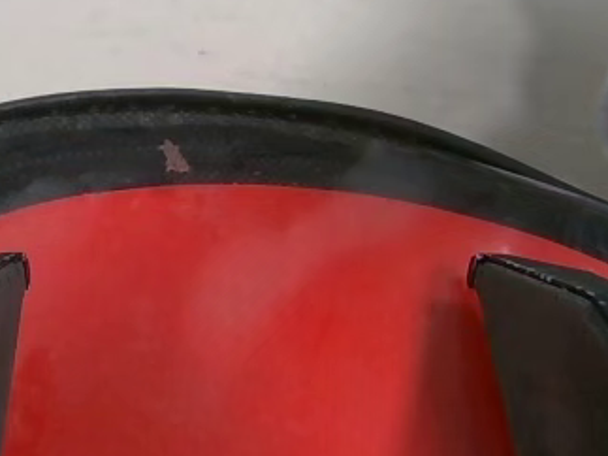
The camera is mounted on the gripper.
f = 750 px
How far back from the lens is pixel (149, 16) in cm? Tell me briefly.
About 17.2 centimeters.
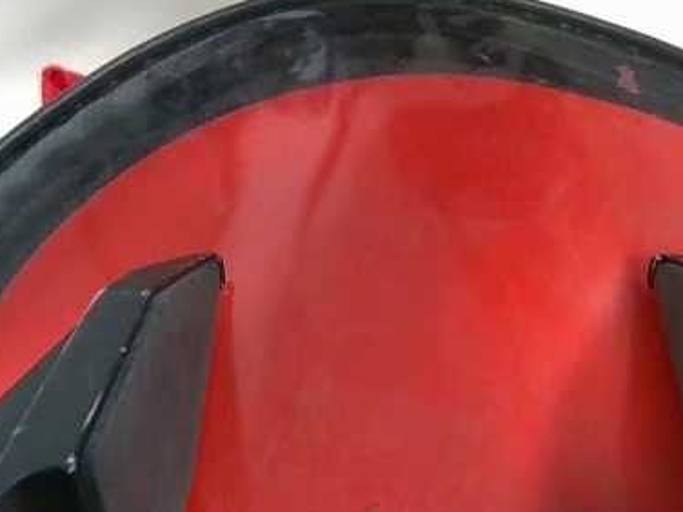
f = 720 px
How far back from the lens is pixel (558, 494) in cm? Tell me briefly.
About 9.4 centimeters.
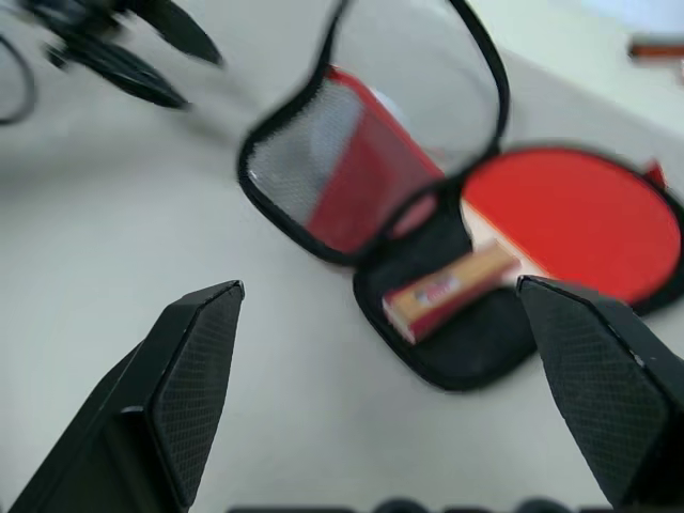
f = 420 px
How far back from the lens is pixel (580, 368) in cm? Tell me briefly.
About 7.9 centimeters.
